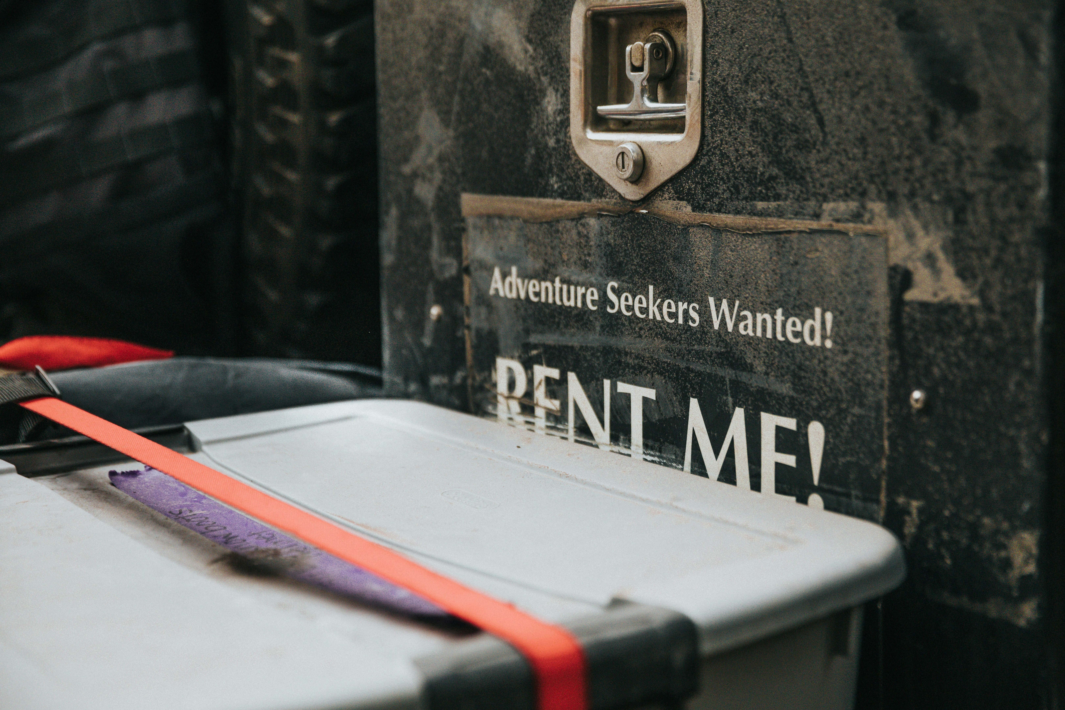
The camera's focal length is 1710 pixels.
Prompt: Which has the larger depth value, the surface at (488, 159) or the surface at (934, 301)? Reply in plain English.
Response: Ranking the surface at (488, 159) and the surface at (934, 301) by depth, the farther comes out as the surface at (488, 159).

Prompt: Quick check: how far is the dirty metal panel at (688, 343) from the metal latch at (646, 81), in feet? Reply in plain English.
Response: A string stretched from the dirty metal panel at (688, 343) to the metal latch at (646, 81) would measure 0.7 feet.

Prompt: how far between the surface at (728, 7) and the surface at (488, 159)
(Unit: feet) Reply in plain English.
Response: The estimated distance from the surface at (488, 159) to the surface at (728, 7) is 1.0 feet.

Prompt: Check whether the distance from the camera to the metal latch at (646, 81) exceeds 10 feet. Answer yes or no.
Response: no

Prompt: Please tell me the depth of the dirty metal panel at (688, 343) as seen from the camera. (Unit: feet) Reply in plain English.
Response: Along the camera's viewing axis, the dirty metal panel at (688, 343) is 4.2 feet out.

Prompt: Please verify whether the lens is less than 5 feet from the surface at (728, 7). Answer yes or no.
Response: yes

